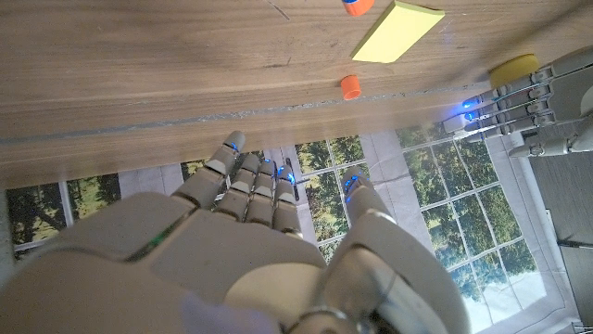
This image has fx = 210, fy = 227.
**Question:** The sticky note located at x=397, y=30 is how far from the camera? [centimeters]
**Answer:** 23.5

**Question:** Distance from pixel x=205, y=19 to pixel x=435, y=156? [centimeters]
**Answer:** 80.3

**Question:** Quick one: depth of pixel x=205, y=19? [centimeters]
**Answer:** 17.7

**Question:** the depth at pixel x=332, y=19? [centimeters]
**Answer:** 20.8

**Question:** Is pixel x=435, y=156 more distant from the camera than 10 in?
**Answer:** Yes.

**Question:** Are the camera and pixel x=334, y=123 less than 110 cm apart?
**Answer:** Yes.

